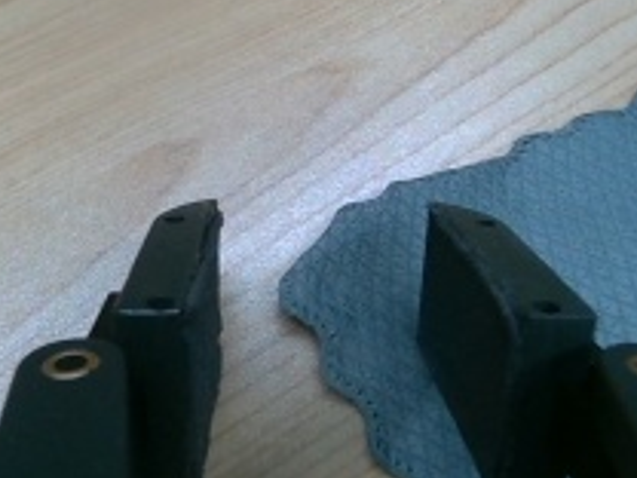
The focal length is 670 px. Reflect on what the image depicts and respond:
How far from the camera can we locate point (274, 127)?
12.6 cm

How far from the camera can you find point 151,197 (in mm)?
118

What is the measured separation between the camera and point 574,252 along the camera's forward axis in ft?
0.399

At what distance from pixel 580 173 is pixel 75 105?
3.81 inches

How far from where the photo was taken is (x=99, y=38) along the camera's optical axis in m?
0.131

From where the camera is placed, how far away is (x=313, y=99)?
0.426 feet

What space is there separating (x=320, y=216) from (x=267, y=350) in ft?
0.086

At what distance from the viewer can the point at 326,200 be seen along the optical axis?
0.121 meters

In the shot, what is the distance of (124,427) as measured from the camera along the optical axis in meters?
0.059

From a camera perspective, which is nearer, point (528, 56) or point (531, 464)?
point (531, 464)

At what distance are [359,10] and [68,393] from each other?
0.105 metres

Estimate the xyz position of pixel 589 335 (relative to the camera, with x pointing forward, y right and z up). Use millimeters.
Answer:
(73, 28, -10)

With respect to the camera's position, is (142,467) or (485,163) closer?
(142,467)

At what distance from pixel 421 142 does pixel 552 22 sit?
0.142 ft

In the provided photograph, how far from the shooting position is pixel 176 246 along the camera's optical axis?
0.272 feet

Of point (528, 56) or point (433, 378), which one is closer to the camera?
point (433, 378)

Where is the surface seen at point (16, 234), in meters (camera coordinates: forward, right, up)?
(0.112, -0.053, 0.001)

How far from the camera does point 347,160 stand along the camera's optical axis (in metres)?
0.125

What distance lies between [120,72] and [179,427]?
81mm

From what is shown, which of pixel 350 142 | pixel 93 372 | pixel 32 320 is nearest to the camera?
pixel 93 372

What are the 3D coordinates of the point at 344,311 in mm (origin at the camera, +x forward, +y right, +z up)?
(113, 4, -12)

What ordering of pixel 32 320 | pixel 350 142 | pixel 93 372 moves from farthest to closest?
1. pixel 350 142
2. pixel 32 320
3. pixel 93 372
